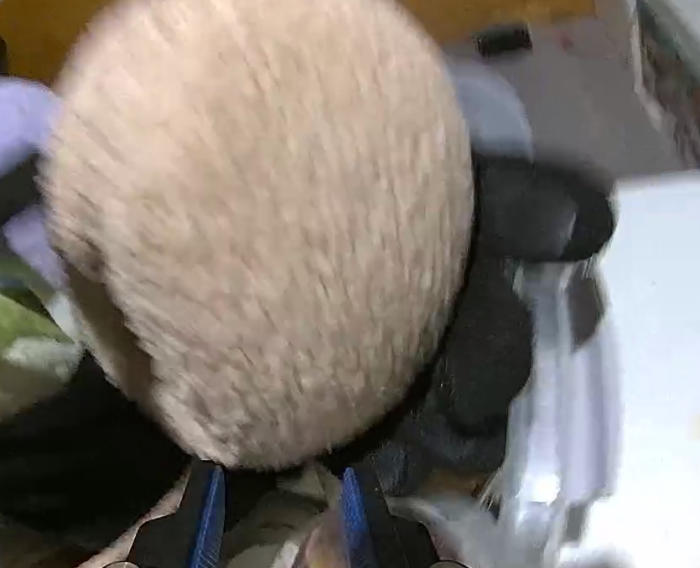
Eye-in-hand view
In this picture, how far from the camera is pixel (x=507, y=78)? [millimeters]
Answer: 782 mm
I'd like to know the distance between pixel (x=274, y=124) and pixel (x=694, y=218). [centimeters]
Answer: 37.5 cm
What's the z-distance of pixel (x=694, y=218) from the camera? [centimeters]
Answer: 34.2 cm
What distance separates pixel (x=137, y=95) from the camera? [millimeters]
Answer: 98 mm
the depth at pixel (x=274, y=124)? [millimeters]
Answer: 105 mm
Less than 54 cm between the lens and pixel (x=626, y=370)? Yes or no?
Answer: yes
